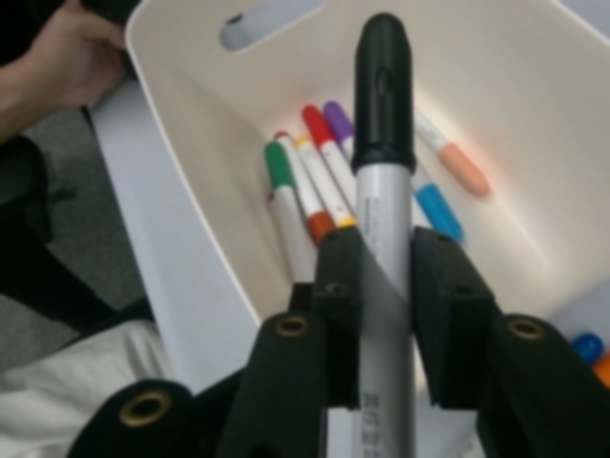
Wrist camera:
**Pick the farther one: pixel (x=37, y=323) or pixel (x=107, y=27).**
pixel (x=37, y=323)

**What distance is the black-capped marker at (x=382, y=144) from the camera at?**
10.1 cm

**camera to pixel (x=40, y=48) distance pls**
35.9 cm

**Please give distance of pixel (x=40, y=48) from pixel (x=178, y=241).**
19.4 cm

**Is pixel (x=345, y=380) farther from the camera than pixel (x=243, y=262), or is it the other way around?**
pixel (x=243, y=262)

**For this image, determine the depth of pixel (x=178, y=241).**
35.0 cm

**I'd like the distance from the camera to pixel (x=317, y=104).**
35.3 cm

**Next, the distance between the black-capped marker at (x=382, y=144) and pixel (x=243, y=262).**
9.7 cm

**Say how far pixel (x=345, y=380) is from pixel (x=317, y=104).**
30.8 cm

